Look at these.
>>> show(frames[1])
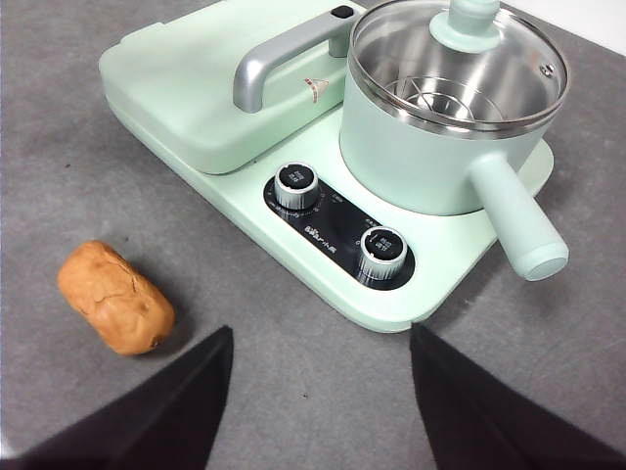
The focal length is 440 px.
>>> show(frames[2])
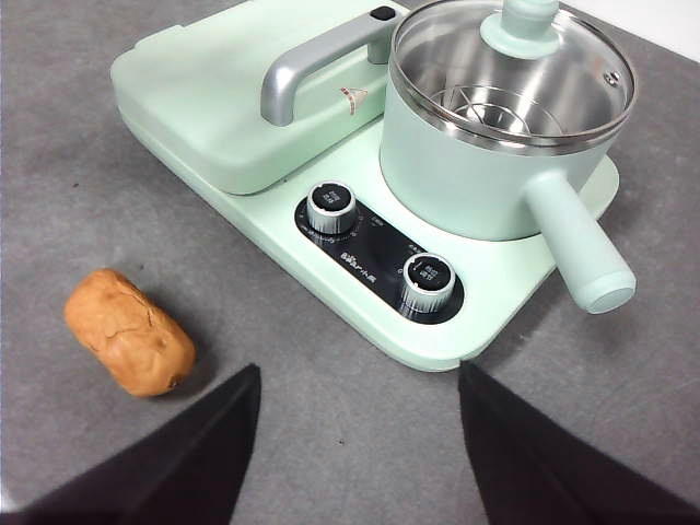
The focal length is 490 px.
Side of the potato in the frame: left.
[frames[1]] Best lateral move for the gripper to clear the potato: right.
